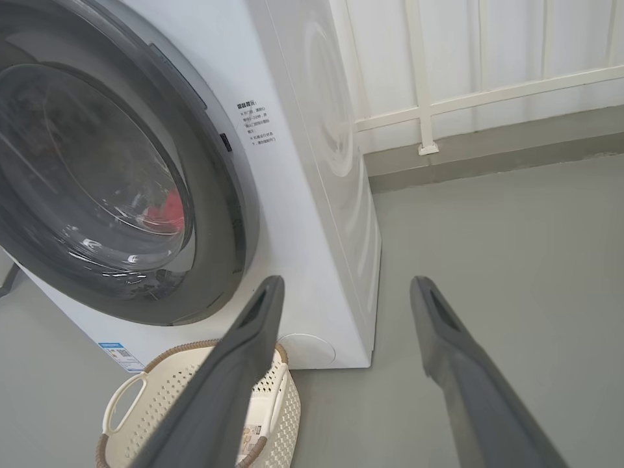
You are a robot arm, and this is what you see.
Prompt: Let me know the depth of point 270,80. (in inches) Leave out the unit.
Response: 12.5

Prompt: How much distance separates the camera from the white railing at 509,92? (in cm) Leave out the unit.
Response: 97.2

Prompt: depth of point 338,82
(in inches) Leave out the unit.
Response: 22.3

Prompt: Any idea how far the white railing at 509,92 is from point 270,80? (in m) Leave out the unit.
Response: 0.995

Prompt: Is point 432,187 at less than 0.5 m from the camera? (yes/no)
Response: no

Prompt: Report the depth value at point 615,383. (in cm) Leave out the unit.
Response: 41.0

